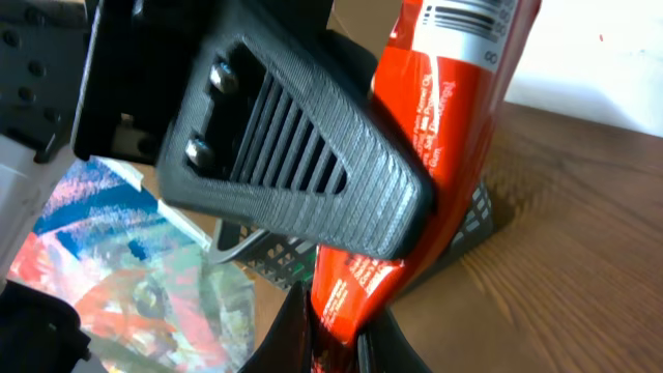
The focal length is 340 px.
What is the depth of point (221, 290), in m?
0.976
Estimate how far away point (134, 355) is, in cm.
100.4
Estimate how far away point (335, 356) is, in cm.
7.5
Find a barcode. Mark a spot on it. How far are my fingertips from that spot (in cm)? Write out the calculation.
Where the fingertips would meet: pixel (327, 308), depth ≈ 9.5 cm
Barcode: pixel (478, 17), depth ≈ 5.4 cm
Forward = object depth − fingertip depth = 5.4 − 9.5 = -4.1 cm
Right of the fingertips ≈ 2.4 cm
Down from the fingertips ≈ -6.2 cm
Total distance = √(forward² + right² + down²) = √((-4.1)² + 2.4² + (-6.2)²) = 7.8 cm
